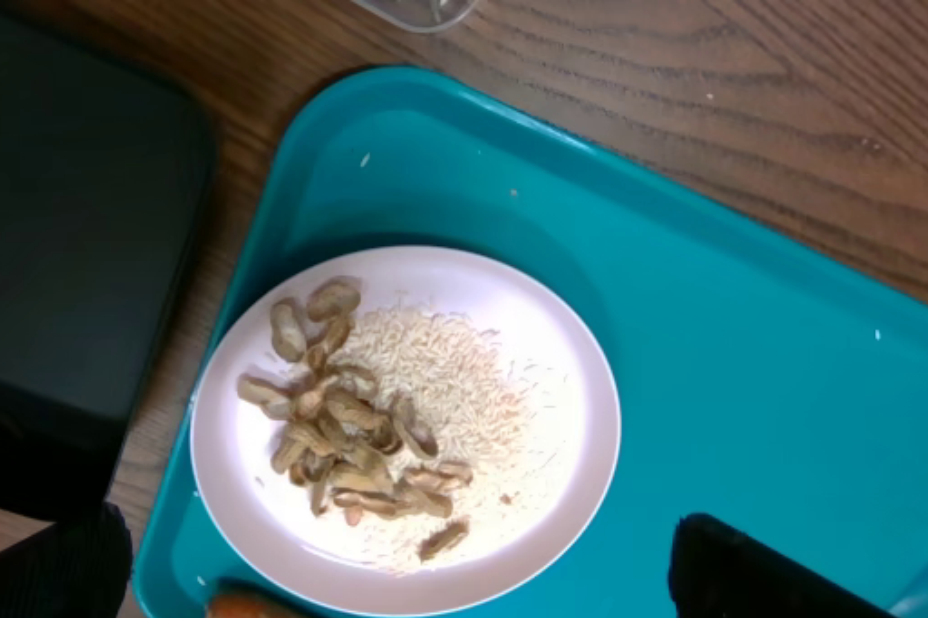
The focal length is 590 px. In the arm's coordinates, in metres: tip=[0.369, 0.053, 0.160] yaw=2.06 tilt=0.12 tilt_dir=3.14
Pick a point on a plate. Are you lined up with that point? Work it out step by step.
Plate: pixel (443, 280)
Going straight down, the gripper lands at: (380, 277)
Gap right in the picture ≈ 0.026 m
Gap up in the picture ≈ -0.002 m
Picture right, in the arm's axes = (cos(yaw), sin(yaw)) = (cos(2.06), sin(2.06)) = (-0.470, 0.883)
Picture up, in the arm's axes = (-sin(yaw), cos(yaw)) = (-0.883, -0.470)
Move = gap right * picture right + gap up * picture up = 0.026 * (-0.470, 0.883) + (-0.002) * (-0.883, -0.470) = (-0.010, 0.024) m
Goal = tip + move = (0.369, 0.053) + (-0.010, 0.024) = (0.359, 0.077) m
Length of the move = sqrt((-0.010)^2 + 0.024^2) = 0.026 m
Lined up (within 0.02 m)? 0.026 >= 0.02, so no
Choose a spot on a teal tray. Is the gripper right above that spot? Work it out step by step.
Teal tray: pixel (802, 377)
Going straight down, the gripper lands at: (380, 277)
Gap right in the picture ≈ 0.198 m
Gap up in the picture ≈ -0.051 m
Picture right, in the arm's axes = (cos(yaw), sin(yaw)) = (cos(2.06), sin(2.06)) = (-0.470, 0.883)
Picture up, in the arm's axes = (-sin(yaw), cos(yaw)) = (-0.883, -0.470)
Move = gap right * picture right + gap up * picture up = 0.198 * (-0.470, 0.883) + (-0.051) * (-0.883, -0.470) = (-0.048, 0.199) m
Goal = tip + move = (0.369, 0.053) + (-0.048, 0.199) = (0.321, 0.252) m
Length of the move = sqrt((-0.048)^2 + 0.199^2) = 0.205 m
Lined up (within 0.02 m)? 0.205 >= 0.02, so no
